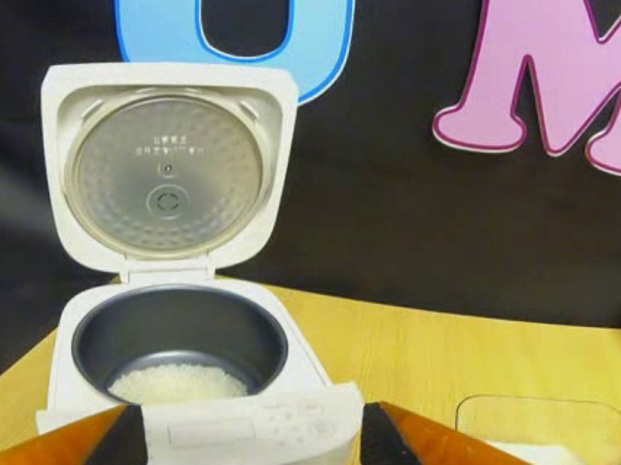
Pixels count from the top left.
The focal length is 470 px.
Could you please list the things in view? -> Rice cooker, rice, wooden table, clear item at lower right, large letters, black backdrop, gripper fingers.
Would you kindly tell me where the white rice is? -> The rice is in the dark inner pot of the rice cooker.
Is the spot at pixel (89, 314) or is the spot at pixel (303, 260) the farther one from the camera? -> spot at pixel (303, 260)
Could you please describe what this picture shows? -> An open white rice cooker with some white rice in its dark pot sits on a light wooden table, in front of a black backdrop with large blue and pink letters, with orange and black gripper fingers at the bottom edge.
